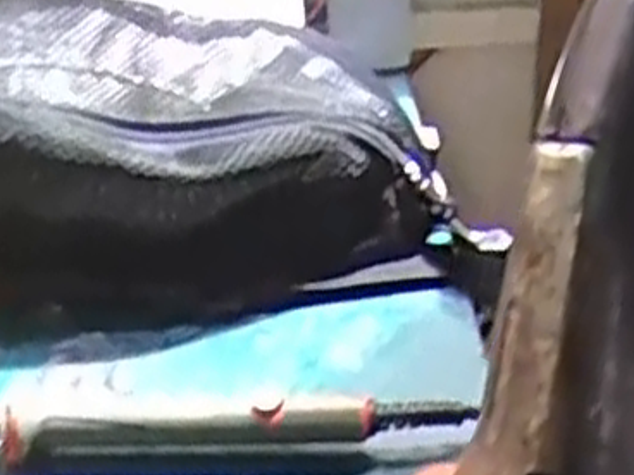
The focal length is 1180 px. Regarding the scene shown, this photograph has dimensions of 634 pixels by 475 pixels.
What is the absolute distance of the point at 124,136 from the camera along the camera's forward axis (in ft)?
1.630

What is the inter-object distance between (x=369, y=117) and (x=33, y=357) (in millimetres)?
176

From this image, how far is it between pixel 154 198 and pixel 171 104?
2.28 inches

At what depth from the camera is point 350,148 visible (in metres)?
0.508

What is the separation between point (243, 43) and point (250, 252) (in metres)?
0.110

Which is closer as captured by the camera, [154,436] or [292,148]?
[154,436]

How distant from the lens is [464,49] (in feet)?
2.233

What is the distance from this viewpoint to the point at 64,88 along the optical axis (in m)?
0.514

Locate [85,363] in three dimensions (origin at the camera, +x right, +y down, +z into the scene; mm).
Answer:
(-95, 52, 489)

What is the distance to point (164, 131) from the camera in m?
0.506

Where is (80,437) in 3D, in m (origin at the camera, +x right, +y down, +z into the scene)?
(-0.087, 0.073, 0.437)

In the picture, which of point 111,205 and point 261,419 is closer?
point 261,419

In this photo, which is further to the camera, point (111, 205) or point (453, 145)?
point (453, 145)

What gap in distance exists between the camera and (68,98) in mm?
510

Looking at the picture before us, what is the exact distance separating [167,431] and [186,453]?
1.2cm

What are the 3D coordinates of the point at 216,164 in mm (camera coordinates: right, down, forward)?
(-42, -30, 493)

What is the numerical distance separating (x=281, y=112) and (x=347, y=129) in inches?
1.16

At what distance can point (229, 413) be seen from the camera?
438mm

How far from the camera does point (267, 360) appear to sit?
0.486 metres

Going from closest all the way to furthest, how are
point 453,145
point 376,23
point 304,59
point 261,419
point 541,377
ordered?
point 541,377 < point 261,419 < point 304,59 < point 376,23 < point 453,145

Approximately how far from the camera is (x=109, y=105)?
1.678ft

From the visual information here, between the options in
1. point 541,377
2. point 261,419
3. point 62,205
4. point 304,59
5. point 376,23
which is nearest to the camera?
point 541,377

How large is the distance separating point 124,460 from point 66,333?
96 millimetres
